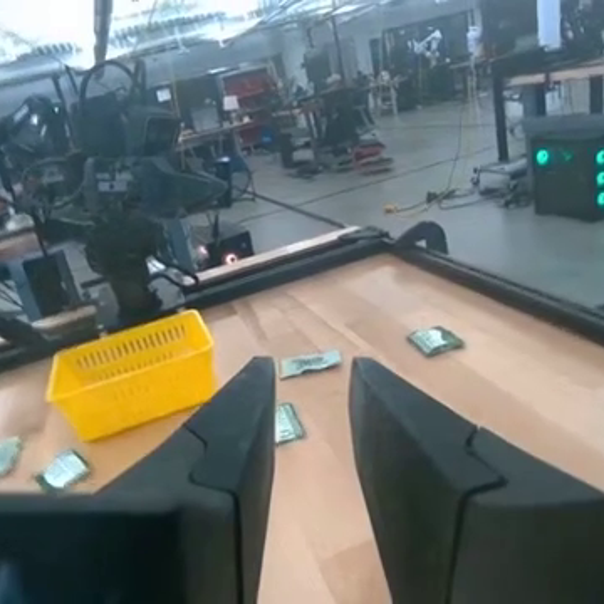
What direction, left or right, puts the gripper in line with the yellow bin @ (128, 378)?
left
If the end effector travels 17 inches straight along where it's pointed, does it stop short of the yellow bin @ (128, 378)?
no
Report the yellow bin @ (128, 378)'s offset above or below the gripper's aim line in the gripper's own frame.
6.9 inches down
